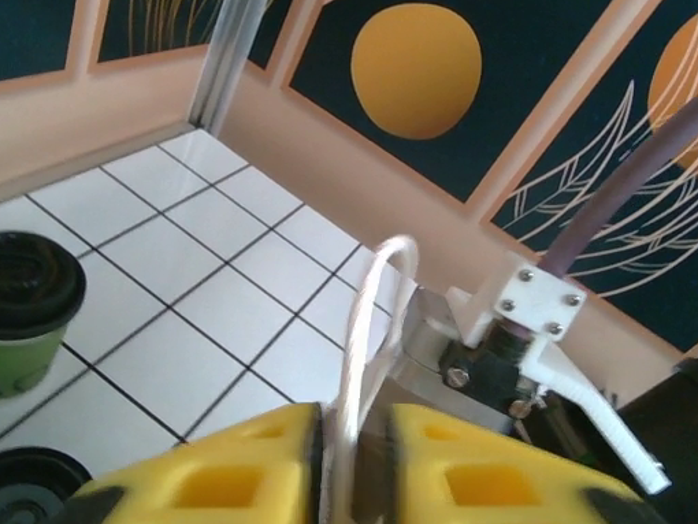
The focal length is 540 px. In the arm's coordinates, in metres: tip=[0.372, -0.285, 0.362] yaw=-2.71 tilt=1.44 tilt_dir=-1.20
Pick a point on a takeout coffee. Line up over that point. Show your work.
Takeout coffee: pixel (7, 318)
Where the gripper would land: below the image
Error right in the image ≈ -0.128 m
Error up in the image ≈ 0.183 m
Image right, in the arm's axes = (cos(yaw), sin(yaw)) = (cos(-2.71), sin(-2.71)) = (-0.908, -0.418)
Image up, in the arm's axes = (-sin(yaw), cos(yaw)) = (0.418, -0.908)
Move = error right × image right + error up × image up = -0.128 × (-0.908, -0.418) + 0.183 × (0.418, -0.908) = (0.193, -0.113) m
Target = tip + move = (0.372, -0.285) + (0.193, -0.113) = (0.565, -0.398) m
Length of the move = √(0.193² + (-0.113)²) = 0.224 m
Lined up to begin with (within 0.02 m)? 0.224 ≥ 0.02, so no
